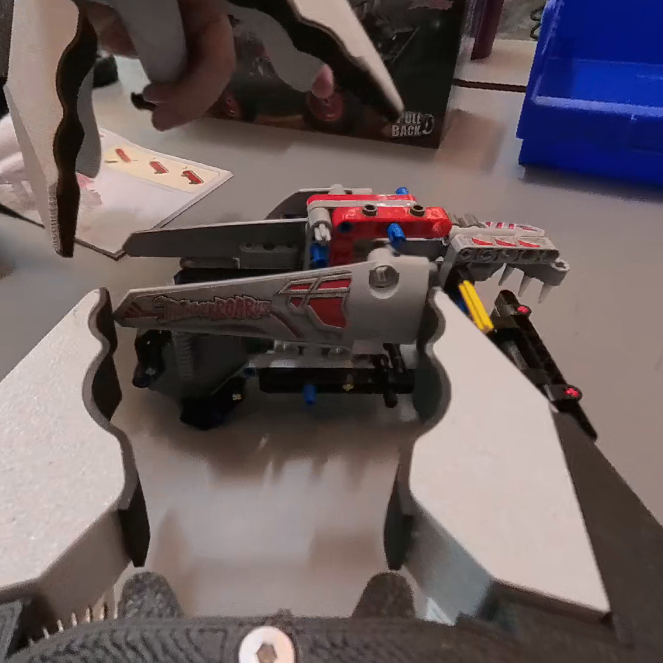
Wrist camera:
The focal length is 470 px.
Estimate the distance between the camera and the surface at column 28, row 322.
24.3 cm
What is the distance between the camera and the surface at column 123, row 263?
28.3 cm
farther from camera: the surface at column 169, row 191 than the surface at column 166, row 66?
yep
